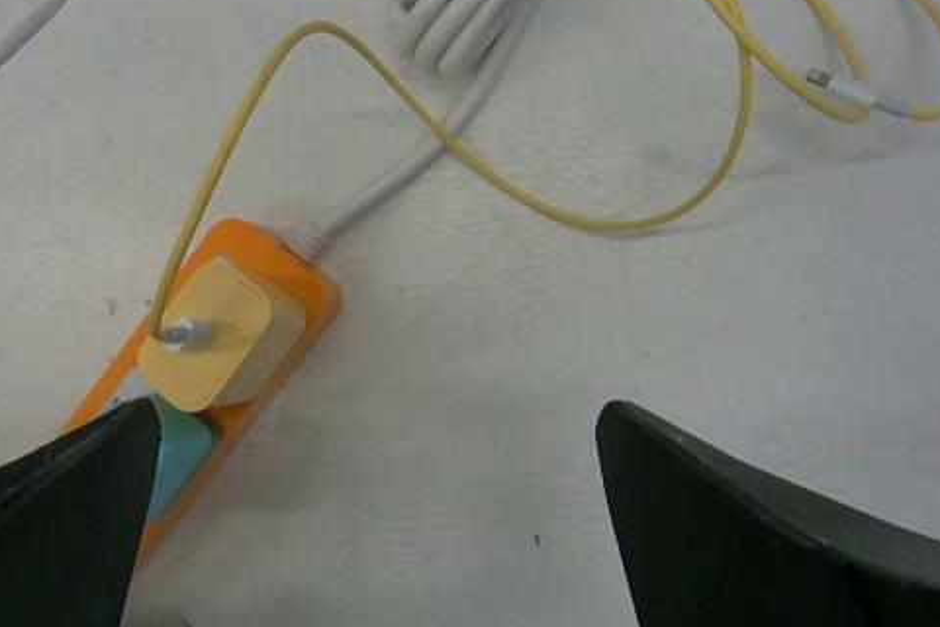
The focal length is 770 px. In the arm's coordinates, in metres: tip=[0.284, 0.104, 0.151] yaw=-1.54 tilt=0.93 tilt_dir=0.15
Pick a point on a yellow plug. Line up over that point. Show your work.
Yellow plug: at (210, 337)
Where the gripper would land: (437, 391)
Offset right in the picture ≈ -0.058 m
Offset up in the picture ≈ 0.018 m
Picture right, in the arm's axes = (cos(yaw), sin(yaw)) = (cos(-1.54), sin(-1.54)) = (0.031, -1.000)
Picture up, in the arm's axes = (-sin(yaw), cos(yaw)) = (1.000, 0.031)
Move = offset right × picture right + offset up × picture up = -0.058 × (0.031, -1.000) + 0.018 × (1.000, 0.031) = (0.016, 0.059) m
Target = tip + move = (0.284, 0.104) + (0.016, 0.059) = (0.300, 0.163) m
Distance to move = √(0.016² + 0.059²) = 0.061 m
Lined up to begin with (within 0.02 m)? 0.061 ≥ 0.02, so no
